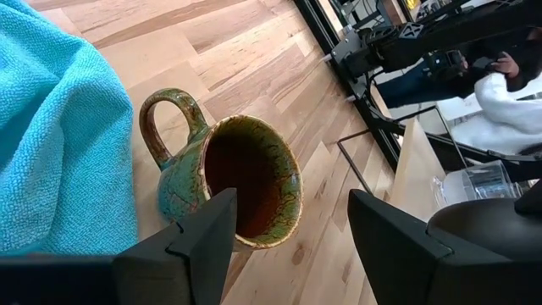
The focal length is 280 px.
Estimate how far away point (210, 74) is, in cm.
35.6
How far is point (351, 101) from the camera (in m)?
0.647
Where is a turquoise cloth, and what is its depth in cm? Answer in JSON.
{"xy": [51, 136], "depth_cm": 18.8}
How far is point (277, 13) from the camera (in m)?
0.517
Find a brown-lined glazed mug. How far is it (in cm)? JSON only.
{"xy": [238, 181], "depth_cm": 27.3}
